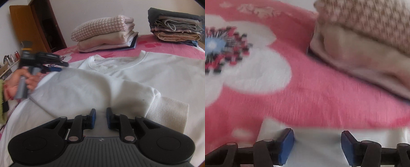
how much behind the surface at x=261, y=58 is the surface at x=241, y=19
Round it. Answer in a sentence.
How much farther the surface at x=241, y=19 is than the surface at x=261, y=58 from the camera: 3 in.
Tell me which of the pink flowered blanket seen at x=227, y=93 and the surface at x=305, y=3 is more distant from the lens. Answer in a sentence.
Depth comparison of the pink flowered blanket seen at x=227, y=93 and the surface at x=305, y=3: the farther is the surface at x=305, y=3.
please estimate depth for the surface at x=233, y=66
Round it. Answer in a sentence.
The surface at x=233, y=66 lies at roughly 8 in from the camera.
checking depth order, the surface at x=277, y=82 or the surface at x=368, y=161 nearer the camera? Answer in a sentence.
Out of the surface at x=277, y=82 and the surface at x=368, y=161, closest to the camera is the surface at x=368, y=161.
